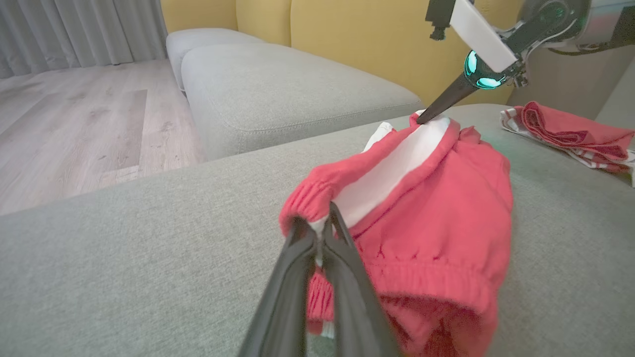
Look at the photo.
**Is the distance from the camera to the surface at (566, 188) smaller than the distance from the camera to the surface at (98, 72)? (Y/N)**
Y

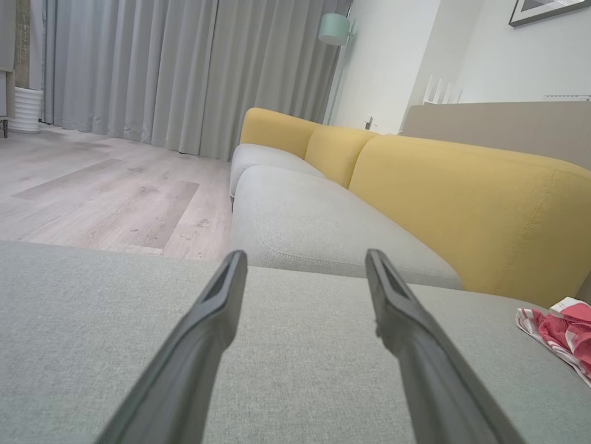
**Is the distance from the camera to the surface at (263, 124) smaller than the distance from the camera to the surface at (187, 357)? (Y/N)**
N

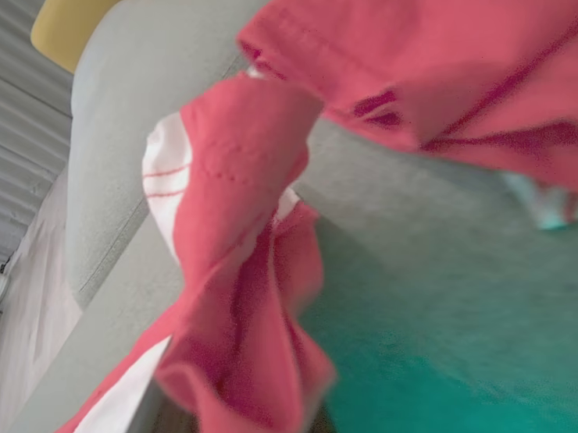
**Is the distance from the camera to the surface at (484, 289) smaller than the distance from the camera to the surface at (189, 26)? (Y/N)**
Y

